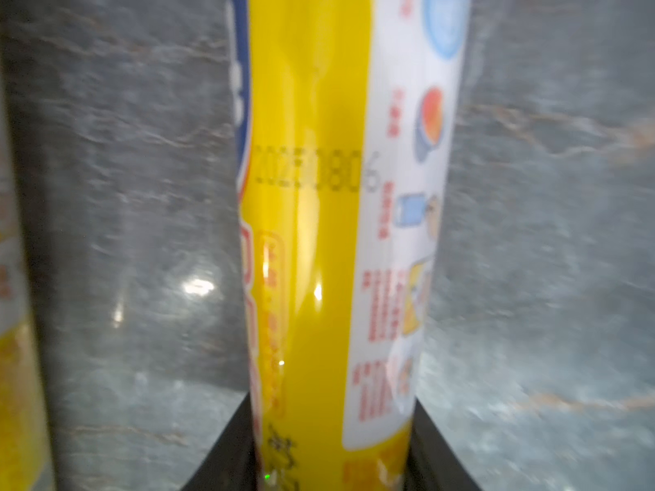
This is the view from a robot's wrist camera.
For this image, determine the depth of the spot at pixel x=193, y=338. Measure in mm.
92 mm
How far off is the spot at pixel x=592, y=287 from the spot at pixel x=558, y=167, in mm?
49 mm
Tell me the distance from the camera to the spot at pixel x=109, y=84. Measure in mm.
67 mm
